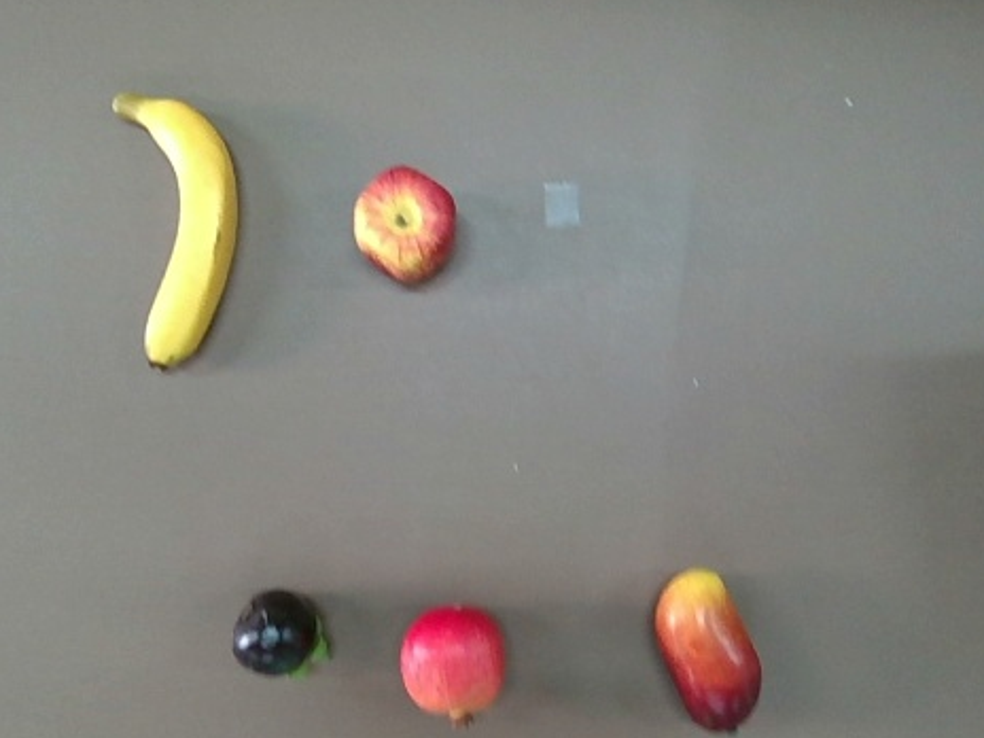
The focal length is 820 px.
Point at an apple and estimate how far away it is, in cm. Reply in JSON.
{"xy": [403, 208], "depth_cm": 53.5}
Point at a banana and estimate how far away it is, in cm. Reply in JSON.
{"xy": [187, 138], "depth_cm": 55.8}
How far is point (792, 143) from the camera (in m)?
0.580
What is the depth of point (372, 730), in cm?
64.1
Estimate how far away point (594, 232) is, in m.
0.589
